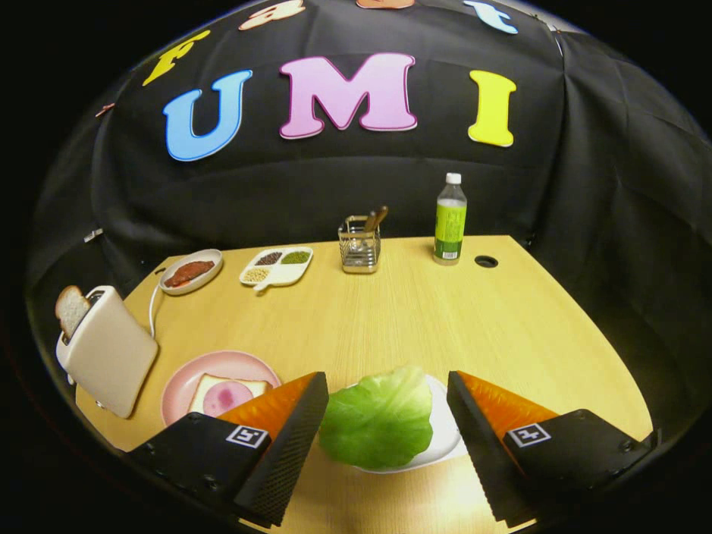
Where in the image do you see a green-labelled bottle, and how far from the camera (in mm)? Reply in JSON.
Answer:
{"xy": [450, 221], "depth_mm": 462}

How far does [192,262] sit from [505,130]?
1053 mm

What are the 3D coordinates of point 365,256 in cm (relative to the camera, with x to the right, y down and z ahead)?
(2.0, -2.4, 50.6)

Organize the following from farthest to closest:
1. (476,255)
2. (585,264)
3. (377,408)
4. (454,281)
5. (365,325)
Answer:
1. (585,264)
2. (476,255)
3. (454,281)
4. (365,325)
5. (377,408)

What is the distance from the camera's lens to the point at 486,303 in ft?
1.254

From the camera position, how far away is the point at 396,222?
2.395ft

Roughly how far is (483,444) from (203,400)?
323 millimetres

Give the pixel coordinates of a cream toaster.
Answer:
[109,350]

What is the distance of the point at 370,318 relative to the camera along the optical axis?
15.53 inches

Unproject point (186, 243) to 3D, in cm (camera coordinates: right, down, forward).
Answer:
(-63.7, -10.4, 76.3)

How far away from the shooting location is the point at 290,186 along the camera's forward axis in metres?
0.664

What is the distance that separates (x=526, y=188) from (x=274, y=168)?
808mm

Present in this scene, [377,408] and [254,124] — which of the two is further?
[254,124]

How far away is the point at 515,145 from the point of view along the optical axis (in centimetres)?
57.7

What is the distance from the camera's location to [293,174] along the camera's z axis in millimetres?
644

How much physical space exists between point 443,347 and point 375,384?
0.174m

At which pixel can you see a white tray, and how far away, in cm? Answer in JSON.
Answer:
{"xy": [448, 434], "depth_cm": 18.5}

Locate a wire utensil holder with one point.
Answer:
(359,244)

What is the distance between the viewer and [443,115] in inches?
21.18

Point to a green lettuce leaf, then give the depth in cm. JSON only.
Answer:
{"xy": [378, 419], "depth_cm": 15.5}

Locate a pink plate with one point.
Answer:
[181, 384]

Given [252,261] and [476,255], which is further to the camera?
[252,261]

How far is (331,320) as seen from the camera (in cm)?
40.2
